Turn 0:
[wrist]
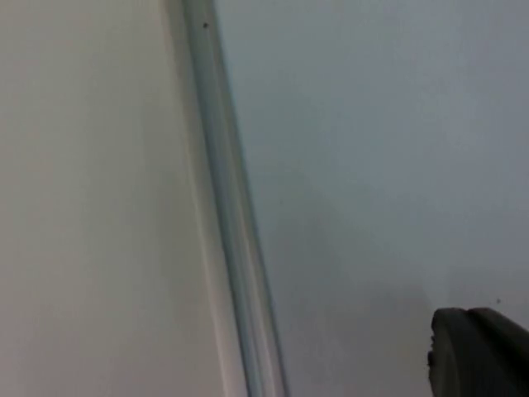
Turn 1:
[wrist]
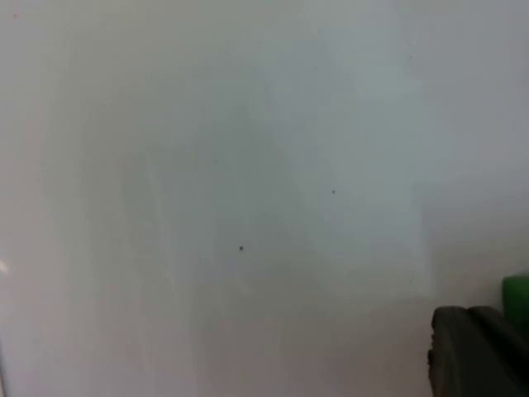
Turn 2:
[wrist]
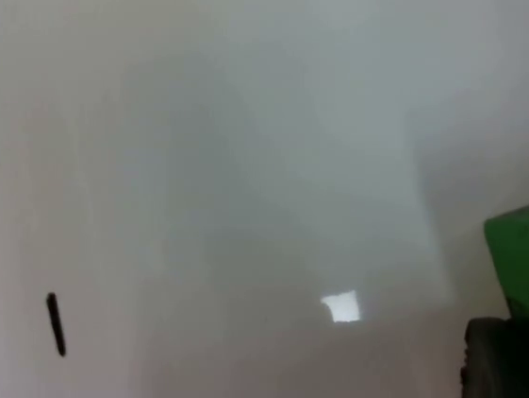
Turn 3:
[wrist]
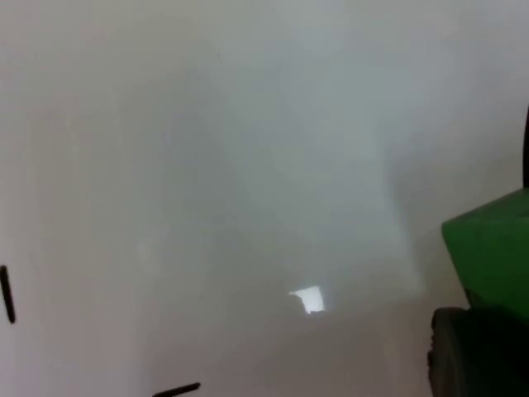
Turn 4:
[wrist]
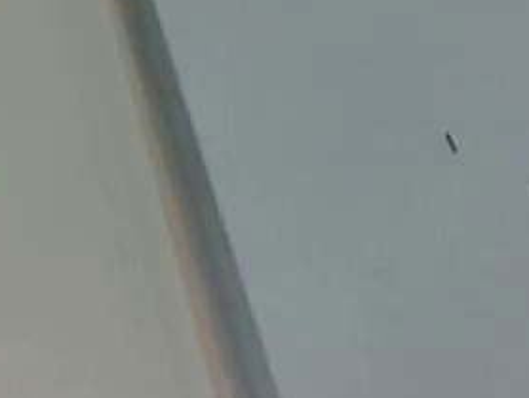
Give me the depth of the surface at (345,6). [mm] From the lens, the surface at (345,6) is about 579 millimeters away.
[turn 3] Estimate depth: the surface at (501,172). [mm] Measured from the camera, the surface at (501,172) is 139 millimeters away.
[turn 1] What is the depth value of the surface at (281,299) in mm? Looking through the camera, the surface at (281,299) is about 130 millimeters away.
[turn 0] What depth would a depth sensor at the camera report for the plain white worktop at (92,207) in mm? The plain white worktop at (92,207) is at a depth of 175 millimeters.
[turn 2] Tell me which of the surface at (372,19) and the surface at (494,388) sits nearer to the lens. Between the surface at (372,19) and the surface at (494,388), the one that comes first in depth is the surface at (494,388).
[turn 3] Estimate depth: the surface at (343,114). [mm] The z-distance from the camera to the surface at (343,114) is 135 millimeters.
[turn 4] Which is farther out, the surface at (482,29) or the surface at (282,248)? Of the surface at (482,29) and the surface at (282,248), the one farther from the camera is the surface at (482,29).
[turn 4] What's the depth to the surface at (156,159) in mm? The distance between the lens and the surface at (156,159) is 519 millimeters.
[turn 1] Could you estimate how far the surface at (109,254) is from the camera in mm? The image puts the surface at (109,254) at a depth of 131 millimeters.
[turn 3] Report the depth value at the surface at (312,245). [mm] The z-distance from the camera to the surface at (312,245) is 129 millimeters.
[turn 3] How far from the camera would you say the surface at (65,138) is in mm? The camera sees the surface at (65,138) at a depth of 121 millimeters.
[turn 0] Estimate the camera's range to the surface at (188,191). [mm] Measured from the camera, the surface at (188,191) is 174 millimeters away.
